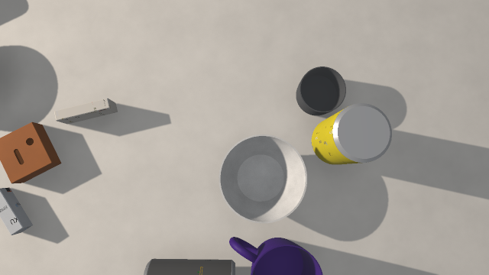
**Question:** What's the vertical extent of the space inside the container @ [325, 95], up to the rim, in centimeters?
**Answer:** 3.5

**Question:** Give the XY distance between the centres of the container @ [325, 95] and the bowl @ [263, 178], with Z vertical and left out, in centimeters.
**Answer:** 14.2

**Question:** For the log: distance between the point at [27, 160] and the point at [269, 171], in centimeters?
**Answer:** 31.8

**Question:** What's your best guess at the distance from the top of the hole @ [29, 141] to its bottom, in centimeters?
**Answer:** 1.1

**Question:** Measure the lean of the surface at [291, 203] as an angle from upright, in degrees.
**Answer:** 24

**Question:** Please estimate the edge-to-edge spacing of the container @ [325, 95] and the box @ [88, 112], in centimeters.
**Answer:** 25.0

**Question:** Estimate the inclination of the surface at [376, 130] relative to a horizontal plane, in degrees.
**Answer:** 0

